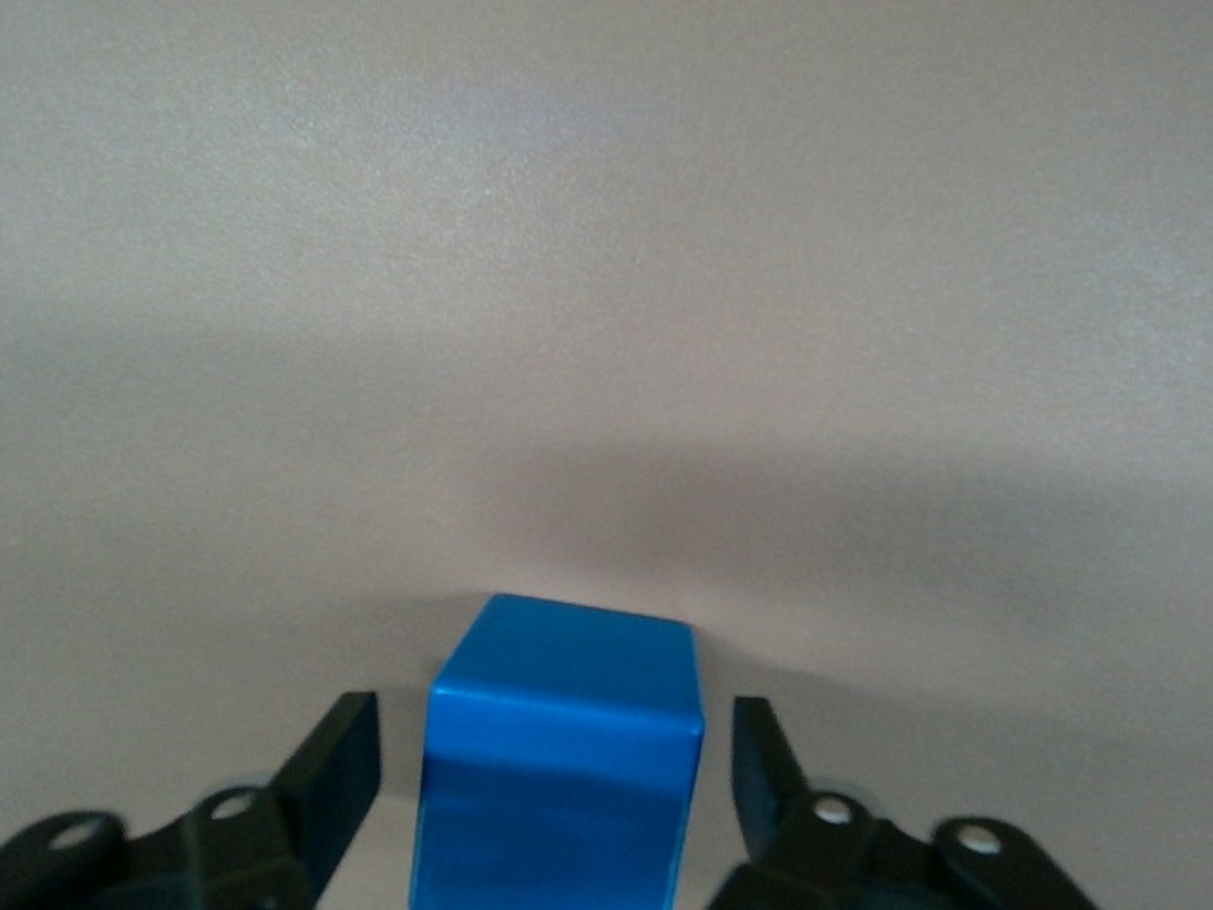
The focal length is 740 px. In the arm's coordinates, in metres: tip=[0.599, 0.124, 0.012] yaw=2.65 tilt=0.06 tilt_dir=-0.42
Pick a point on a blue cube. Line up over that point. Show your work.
Blue cube: pixel (560, 759)
Where the gripper would land: (563, 724)
Offset right in the image ≈ 0.004 m
Offset up in the image ≈ 0.010 m, after correcting for the viewing angle (in raw pixels, the point is below the landing spot)
Image right, in the arm's axes = (cos(yaw), sin(yaw)) = (cos(2.65), sin(2.65)) = (-0.882, 0.472)
Image up, in the arm's axes = (-sin(yaw), cos(yaw)) = (-0.472, -0.882)
Move = offset right * image right + offset up * image up = 0.004 * (-0.882, 0.472) + 0.010 * (-0.472, -0.882) = (-0.008, -0.007) m
New position = tip + move = (0.599, 0.124) + (-0.008, -0.007) = (0.591, 0.117) m
Distance to move = sqrt((-0.008)^2 + (-0.007)^2) = 0.011 m
Lined up to begin with (within 0.02 m)? 0.011 < 0.02, so yes
